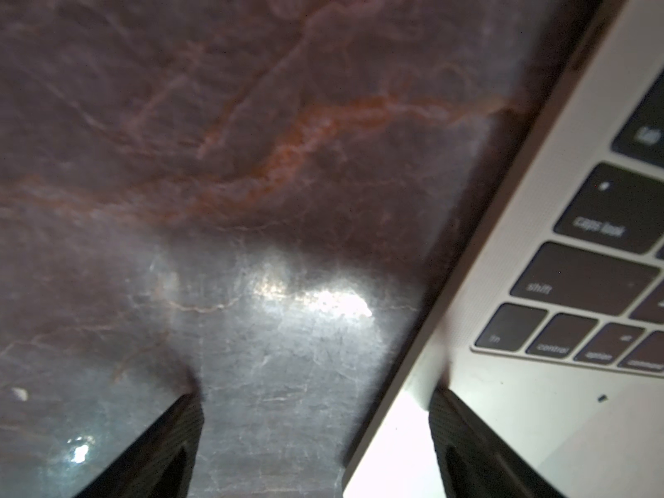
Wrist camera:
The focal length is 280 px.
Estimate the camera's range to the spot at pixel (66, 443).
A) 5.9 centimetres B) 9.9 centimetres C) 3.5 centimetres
B
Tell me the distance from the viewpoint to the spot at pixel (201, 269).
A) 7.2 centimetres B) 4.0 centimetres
A
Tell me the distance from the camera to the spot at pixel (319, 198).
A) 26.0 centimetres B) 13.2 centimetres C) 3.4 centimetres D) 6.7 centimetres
D
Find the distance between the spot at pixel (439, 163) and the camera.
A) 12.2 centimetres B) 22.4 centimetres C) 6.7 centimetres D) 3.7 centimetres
C
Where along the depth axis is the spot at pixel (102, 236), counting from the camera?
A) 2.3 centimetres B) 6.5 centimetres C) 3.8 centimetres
B
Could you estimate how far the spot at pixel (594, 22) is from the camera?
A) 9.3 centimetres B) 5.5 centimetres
B
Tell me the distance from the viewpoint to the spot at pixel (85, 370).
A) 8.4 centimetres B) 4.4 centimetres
A
